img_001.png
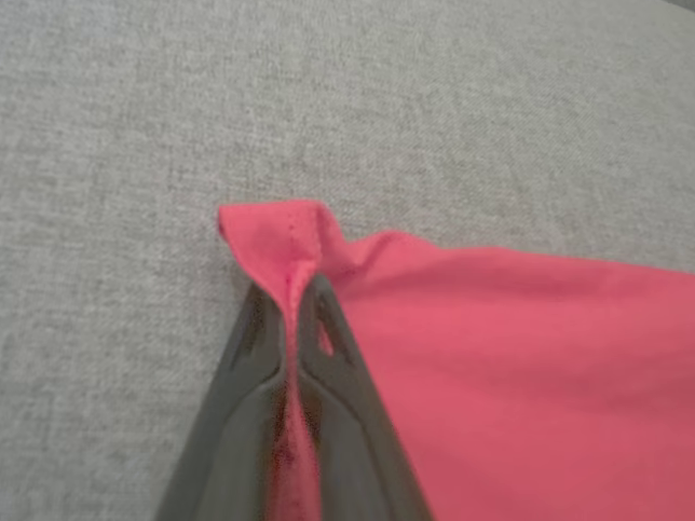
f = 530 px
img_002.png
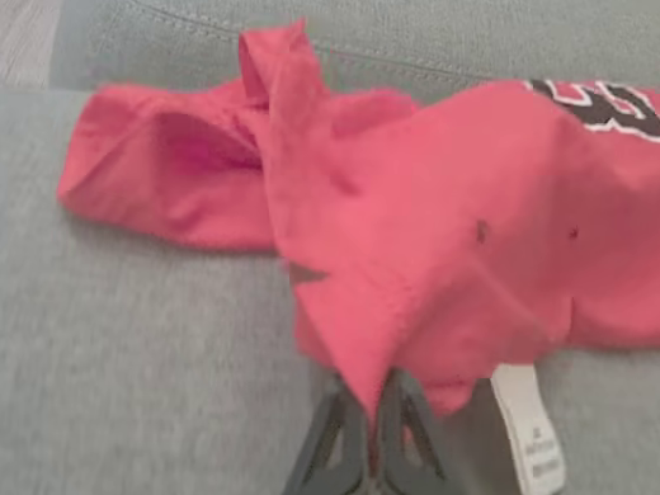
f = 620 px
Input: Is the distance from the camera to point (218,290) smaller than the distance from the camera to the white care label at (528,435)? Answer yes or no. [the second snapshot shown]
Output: no
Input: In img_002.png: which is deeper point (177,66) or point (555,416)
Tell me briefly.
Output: Point (177,66) is further.
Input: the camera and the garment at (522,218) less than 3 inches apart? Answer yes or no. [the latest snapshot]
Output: no
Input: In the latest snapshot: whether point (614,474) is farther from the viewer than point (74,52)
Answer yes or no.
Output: no
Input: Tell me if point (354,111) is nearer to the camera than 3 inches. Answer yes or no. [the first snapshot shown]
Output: no
